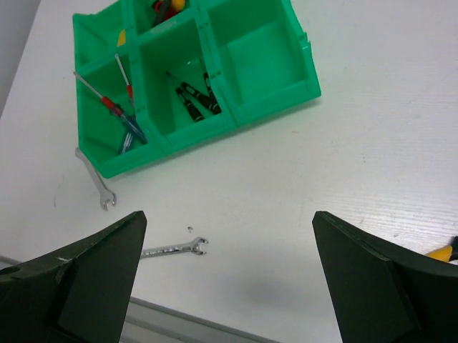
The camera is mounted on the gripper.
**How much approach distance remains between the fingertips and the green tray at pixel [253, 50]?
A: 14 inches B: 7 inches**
A

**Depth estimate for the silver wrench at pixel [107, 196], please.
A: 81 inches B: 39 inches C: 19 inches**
C

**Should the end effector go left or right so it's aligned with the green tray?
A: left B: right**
B

